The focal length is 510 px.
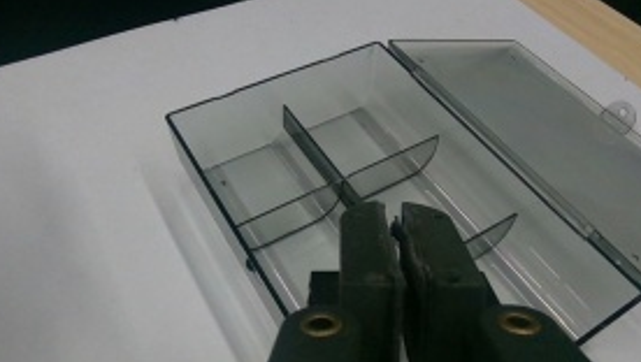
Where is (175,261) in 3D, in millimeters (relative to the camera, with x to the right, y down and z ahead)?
(-69, 38, 243)

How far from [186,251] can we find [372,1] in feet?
0.819

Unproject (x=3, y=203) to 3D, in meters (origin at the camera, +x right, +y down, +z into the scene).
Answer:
(-0.162, 0.012, 0.265)

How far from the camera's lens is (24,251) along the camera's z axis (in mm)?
247

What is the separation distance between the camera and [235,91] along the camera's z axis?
9.92 inches

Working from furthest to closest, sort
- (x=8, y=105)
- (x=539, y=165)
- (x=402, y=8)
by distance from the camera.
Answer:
(x=402, y=8)
(x=8, y=105)
(x=539, y=165)

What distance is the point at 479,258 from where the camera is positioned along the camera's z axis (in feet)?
0.782

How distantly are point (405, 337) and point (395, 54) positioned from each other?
220mm

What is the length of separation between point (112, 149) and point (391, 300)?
0.825 ft

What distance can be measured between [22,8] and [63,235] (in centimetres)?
25.4

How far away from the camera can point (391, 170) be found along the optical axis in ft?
0.842

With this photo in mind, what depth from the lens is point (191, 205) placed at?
0.870 feet

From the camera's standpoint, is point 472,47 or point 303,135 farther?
point 472,47

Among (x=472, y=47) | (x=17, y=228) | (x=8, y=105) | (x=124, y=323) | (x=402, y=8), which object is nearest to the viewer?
(x=124, y=323)

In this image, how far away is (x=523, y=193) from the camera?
0.224 metres

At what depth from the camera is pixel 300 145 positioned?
0.280 m

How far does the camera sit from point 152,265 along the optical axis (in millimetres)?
242

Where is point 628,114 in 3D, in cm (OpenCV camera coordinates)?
(18.8, -4.1, 30.0)

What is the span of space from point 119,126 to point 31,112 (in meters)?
0.055

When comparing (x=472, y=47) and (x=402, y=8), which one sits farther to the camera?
(x=402, y=8)

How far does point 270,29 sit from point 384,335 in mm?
322

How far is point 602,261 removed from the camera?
0.196 m
